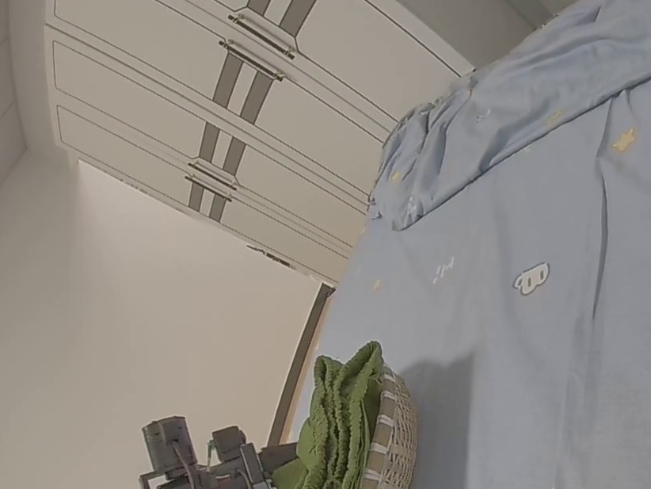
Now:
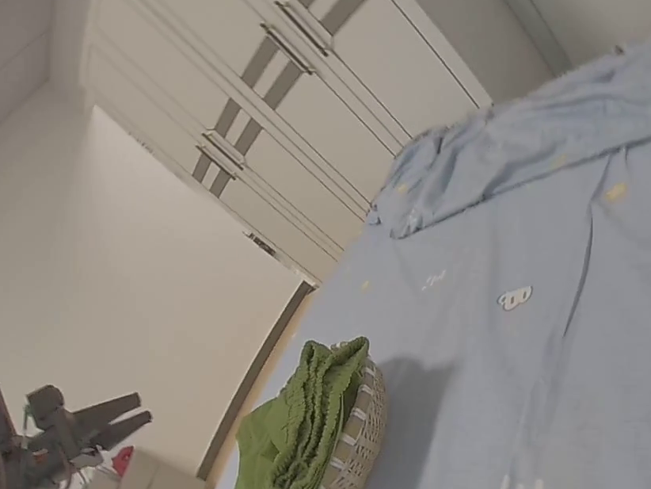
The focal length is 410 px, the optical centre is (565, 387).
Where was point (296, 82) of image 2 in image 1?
[269, 91]
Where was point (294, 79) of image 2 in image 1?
[266, 89]
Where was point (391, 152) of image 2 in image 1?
[379, 140]
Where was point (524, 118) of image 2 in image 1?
[509, 78]
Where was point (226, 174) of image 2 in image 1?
[221, 198]
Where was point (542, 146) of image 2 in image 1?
[534, 104]
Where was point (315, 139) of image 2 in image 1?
[300, 144]
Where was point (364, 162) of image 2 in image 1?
[355, 156]
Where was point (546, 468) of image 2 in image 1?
[596, 476]
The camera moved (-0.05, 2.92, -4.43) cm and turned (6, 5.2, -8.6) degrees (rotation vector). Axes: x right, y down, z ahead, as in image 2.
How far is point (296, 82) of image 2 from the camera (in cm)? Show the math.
Match in image 1: (269, 91)
Lens distortion: too large to triangulate
Depth: about 102.0 cm
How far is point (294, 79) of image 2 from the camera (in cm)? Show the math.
Match in image 1: (266, 89)
Lens distortion: too large to triangulate
Depth: about 100.9 cm
